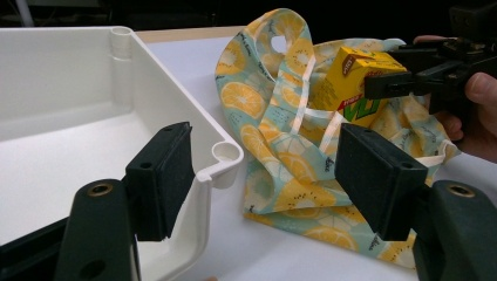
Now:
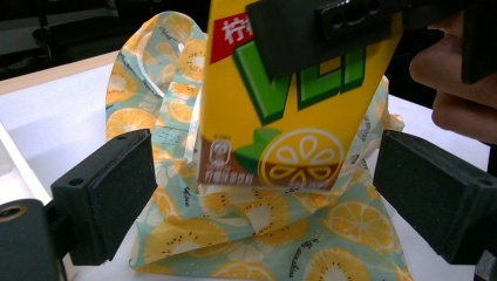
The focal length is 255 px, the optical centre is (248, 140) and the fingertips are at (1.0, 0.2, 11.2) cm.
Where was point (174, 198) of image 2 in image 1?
[311, 164]
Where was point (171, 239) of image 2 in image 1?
[297, 195]
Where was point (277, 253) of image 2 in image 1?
[362, 227]
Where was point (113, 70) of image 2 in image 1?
[227, 46]
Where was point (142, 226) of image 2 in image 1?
[277, 180]
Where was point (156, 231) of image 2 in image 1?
[287, 186]
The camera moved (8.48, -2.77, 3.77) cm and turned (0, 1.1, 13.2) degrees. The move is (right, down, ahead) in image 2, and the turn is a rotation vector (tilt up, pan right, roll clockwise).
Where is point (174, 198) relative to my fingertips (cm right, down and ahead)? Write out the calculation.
Same point in image 1: (311, 164)
Lens distortion: small
With the camera's turn undone = (311, 164) rotated by (0, -1.1, -13.2) degrees = (310, 149)
Disparity in x = 310 - 174 = 136 px
Pixels from centre = 310 - 248 = 62 px
Depth = (focal length * move right - pixels from centre * move ahead) / disparity = (255 * 8.48 - 62 * 3.77) / 136 = (2162.4 - 233.74) / 136 = 1928.66 / 136 = 14.2 cm
Right of the camera = (x - centre x) * depth / focal length = (174 - 248) * 14.2 / 255 = -4.1 cm
Down from the camera = (y - centre y) * depth / focal length = (198 - 140) * 14.2 / 255 = 3.2 cm
Offset = (right, down, depth) - fingertips = (-4.1, 3.2, 14.2) - (1.0, 0.2, 11.2) = (-5.1, 3.0, 3.0) cm
If I closed now, would that point be between the fingertips? no
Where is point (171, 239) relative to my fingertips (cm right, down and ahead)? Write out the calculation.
Same point in image 1: (297, 195)
Lens distortion: small
With the camera's turn undone = (297, 195) rotated by (0, -1.1, -13.2) degrees = (303, 183)
Disparity in x = 303 - 171 = 132 px
Pixels from centre = 303 - 248 = 55 px
Depth = (focal length * move right - pixels from centre * move ahead) / disparity = (255 * 8.48 - 55 * 3.77) / 132 = (2162.4 - 207.35) / 132 = 1955.05 / 132 = 14.8 cm
Right of the camera = (x - centre x) * depth / focal length = (171 - 248) * 14.8 / 255 = -4.5 cm
Down from the camera = (y - centre y) * depth / focal length = (239 - 140) * 14.8 / 255 = 5.7 cm
Offset = (right, down, depth) - fingertips = (-4.5, 5.7, 14.8) - (1.0, 0.2, 11.2) = (-5.5, 5.5, 3.6) cm
If I closed now, would that point be between the fingertips? no
